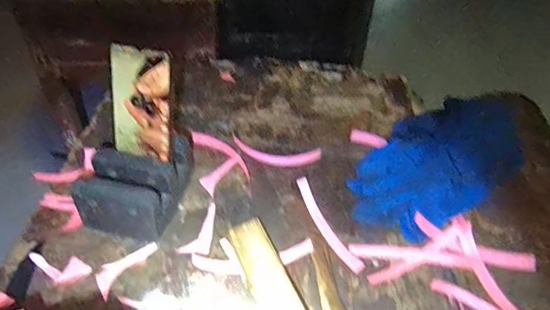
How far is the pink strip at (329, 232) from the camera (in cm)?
55.6
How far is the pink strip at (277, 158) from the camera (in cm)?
64.9
